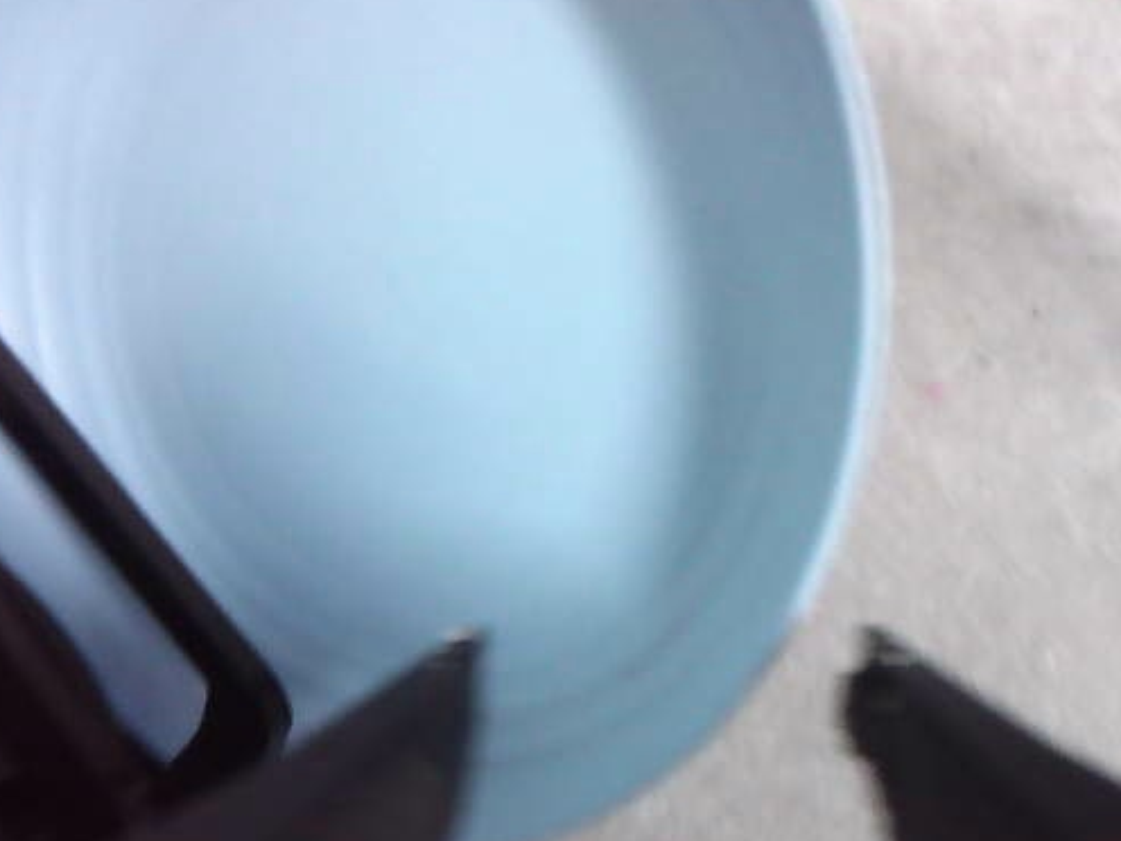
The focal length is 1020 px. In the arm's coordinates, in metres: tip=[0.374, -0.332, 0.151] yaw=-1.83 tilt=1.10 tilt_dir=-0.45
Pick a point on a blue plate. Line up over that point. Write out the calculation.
Blue plate: pixel (405, 299)
Going straight down, the gripper lands at: (571, 839)
Error right in the image ≈ -0.042 m
Error up in the image ≈ 0.095 m
Image right, in the arm's axes = (cos(yaw), sin(yaw)) = (cos(-1.83), sin(-1.83)) = (-0.256, -0.967)
Image up, in the arm's axes = (-sin(yaw), cos(yaw)) = (0.967, -0.256)
Move = error right × image right + error up × image up = -0.042 × (-0.256, -0.967) + 0.095 × (0.967, -0.256) = (0.103, 0.016) m
Target = tip + move = (0.374, -0.332) + (0.103, 0.016) = (0.477, -0.316) m
Length of the move = √(0.103² + 0.016²) = 0.104 m
Lined up already (within 0.02 m)? 0.104 ≥ 0.02, so no
